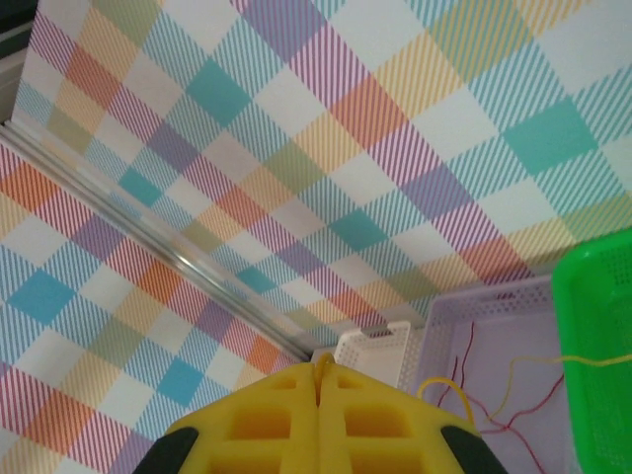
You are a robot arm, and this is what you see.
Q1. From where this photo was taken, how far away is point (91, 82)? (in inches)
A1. Roughly 27.2 inches.

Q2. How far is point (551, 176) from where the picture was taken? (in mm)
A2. Roughly 551 millimeters.

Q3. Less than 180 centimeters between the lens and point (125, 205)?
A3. Yes.

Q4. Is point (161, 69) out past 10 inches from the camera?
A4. Yes.

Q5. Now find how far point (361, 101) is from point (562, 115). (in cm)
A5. Roughly 26.0 centimeters.

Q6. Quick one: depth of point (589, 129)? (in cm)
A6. Roughly 49.3 centimeters.

